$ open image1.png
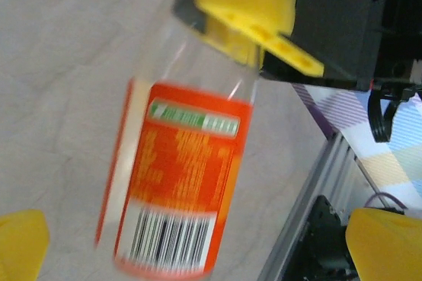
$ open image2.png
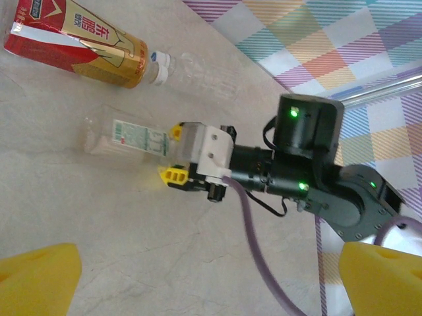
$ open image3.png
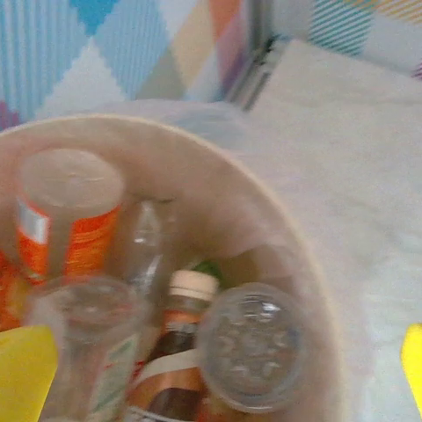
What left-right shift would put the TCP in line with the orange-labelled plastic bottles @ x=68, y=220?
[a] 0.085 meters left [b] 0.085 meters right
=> [a] 0.085 meters left
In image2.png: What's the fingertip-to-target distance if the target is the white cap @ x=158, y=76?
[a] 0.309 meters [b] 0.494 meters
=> [a] 0.309 meters
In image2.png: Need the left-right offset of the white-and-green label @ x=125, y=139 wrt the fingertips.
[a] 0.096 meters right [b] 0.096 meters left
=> [b] 0.096 meters left
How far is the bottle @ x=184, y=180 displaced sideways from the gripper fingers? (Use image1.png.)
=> 0.005 meters left.
